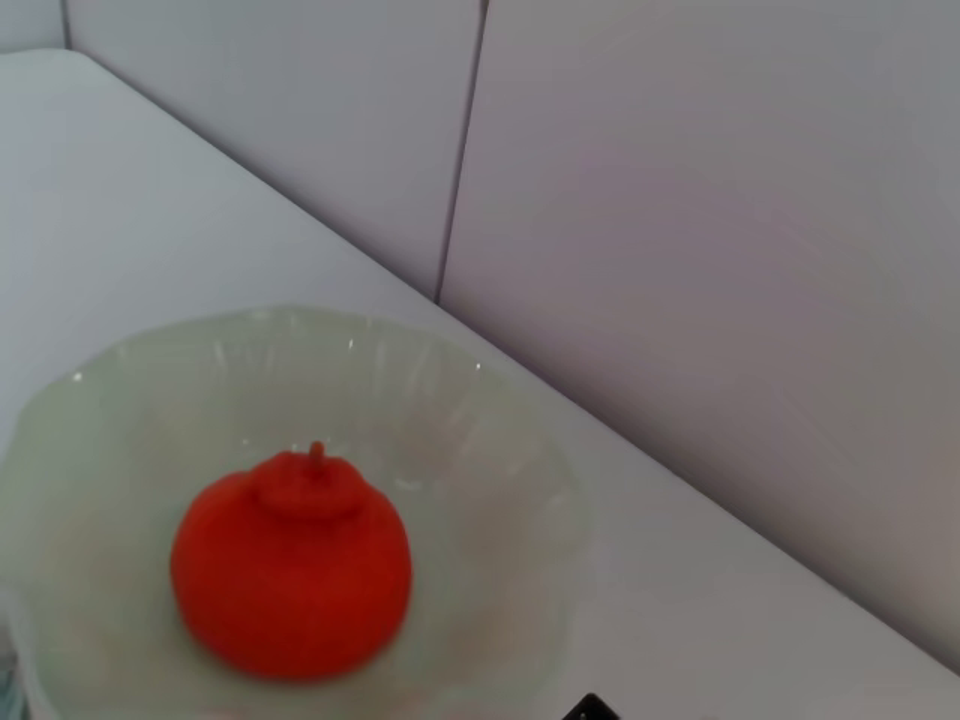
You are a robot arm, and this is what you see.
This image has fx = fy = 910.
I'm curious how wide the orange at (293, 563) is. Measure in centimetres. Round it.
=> 8 centimetres
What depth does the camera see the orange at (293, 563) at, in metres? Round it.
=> 0.31 metres
